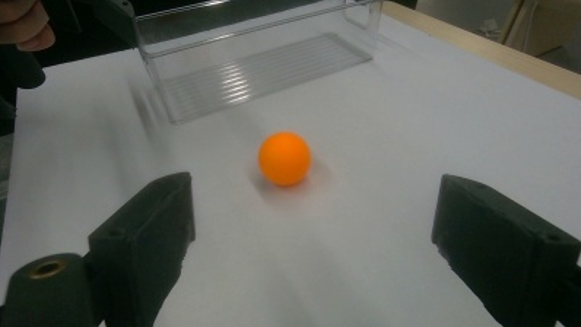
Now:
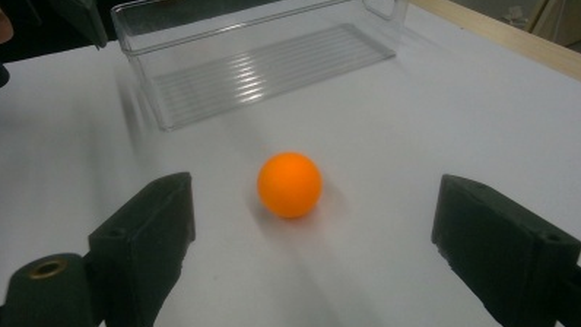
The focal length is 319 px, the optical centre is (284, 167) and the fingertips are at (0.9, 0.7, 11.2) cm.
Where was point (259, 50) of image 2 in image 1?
[255, 55]
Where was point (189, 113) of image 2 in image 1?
[195, 109]
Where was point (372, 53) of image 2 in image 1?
[353, 57]
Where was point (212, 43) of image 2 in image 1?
[216, 48]
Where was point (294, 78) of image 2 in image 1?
[285, 79]
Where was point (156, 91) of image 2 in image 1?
[166, 91]
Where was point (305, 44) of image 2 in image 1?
[294, 50]
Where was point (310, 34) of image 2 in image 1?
[298, 41]
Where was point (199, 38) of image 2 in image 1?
[206, 44]
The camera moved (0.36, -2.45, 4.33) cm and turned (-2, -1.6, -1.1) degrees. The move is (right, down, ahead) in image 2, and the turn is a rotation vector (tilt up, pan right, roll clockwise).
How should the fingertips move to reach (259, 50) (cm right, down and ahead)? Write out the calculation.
In image 1: (255, 55)
Lens distortion: small
Corrected for the turn = (255, 55) rotated by (2, 1.6, 1.1) degrees = (266, 42)
Shift in y = 42 - 50 = -8 px, too small to triangulate
Depth by eye ≈ 26.0 cm
Right of the camera = (x - centre x) · depth / focal length = (259 - 284) · 26.0 / 319 = -2.0 cm
Down from the camera = (y - centre y) · depth / focal length = (50 - 167) · 26.0 / 319 = -9.5 cm
Offset = (right, down, depth) - fingertips = (-2.0, -9.5, 26.0) - (0.9, 0.7, 11.2) = (-2.9, -10.2, 14.8) cm
Between the fingers? no
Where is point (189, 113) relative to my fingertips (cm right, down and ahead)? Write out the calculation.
In image 1: (195, 109)
Lens distortion: small
Corrected for the turn = (195, 109) rotated by (2, 1.6, 1.1) degrees = (205, 96)
Shift in y = 96 - 113 = -17 px
Pixels from centre = 96 - 167 = -71 px
Depth = (focal length · move down - pixels from centre · move ahead) / shift = (319 · (-2.45) - (-71) · 4.33) / (-17) = (-781.55 - (-307.43)) / (-17) = -474.12 / (-17) = 27.9 cm
Right of the camera = (x - centre x) · depth / focal length = (189 - 284) · 27.9 / 319 = -8.3 cm
Down from the camera = (y - centre y) · depth / focal length = (113 - 167) · 27.9 / 319 = -4.7 cm
Offset = (right, down, depth) - fingertips = (-8.3, -4.7, 27.9) - (0.9, 0.7, 11.2) = (-9.2, -5.4, 16.7) cm
Between the fingers? no
